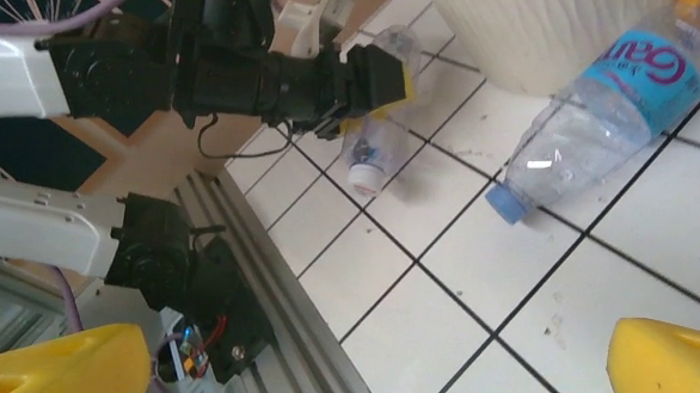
[request] Which of the blue-capped bottle seen at [659, 68] or the blue cap seen at [501, 197] survives longer if the picture is cropped upward from its bottom?
1: the blue cap 2: the blue-capped bottle
[reply] 2
[request] With left and right reversed by mistake, which of the blue-capped bottle seen at [659, 68] or the blue cap seen at [501, 197] would be picked as 'the one on the left'?
1: the blue-capped bottle 2: the blue cap
[reply] 1
[request] For an observer opposite the camera and looking at it, does the blue cap seen at [501, 197] appear to the right of the blue-capped bottle seen at [659, 68]?
1: yes 2: no
[reply] 1
